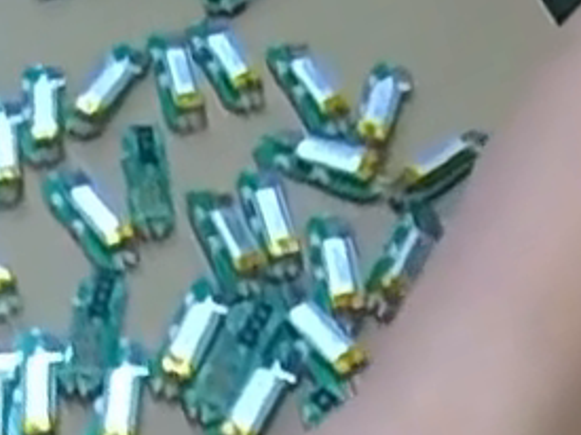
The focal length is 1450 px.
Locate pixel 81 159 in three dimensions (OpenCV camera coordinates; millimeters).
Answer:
(-68, -19, 466)

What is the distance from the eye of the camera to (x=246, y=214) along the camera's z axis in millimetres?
451

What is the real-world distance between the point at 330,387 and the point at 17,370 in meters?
0.090

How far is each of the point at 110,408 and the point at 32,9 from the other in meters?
0.172

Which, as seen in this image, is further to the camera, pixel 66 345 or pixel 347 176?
pixel 347 176

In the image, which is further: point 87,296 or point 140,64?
point 140,64

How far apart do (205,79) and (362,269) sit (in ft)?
0.300

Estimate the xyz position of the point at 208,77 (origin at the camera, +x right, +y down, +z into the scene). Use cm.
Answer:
(-2.8, -4.8, 49.0)

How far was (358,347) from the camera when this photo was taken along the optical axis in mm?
423

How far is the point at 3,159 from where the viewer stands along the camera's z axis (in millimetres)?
467

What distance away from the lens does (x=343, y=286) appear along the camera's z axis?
1.419ft

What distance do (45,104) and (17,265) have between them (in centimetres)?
6.5

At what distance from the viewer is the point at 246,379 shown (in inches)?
16.30

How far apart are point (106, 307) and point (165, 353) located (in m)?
0.024

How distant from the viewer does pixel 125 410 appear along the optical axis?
0.406m

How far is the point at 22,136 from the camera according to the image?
1.533 ft

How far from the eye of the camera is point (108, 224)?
1.451 feet

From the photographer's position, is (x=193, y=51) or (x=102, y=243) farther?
(x=193, y=51)

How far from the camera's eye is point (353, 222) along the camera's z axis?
0.457 m

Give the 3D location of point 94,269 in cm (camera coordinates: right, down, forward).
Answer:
(-6.0, 1.6, 44.0)

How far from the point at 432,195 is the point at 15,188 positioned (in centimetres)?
13.1
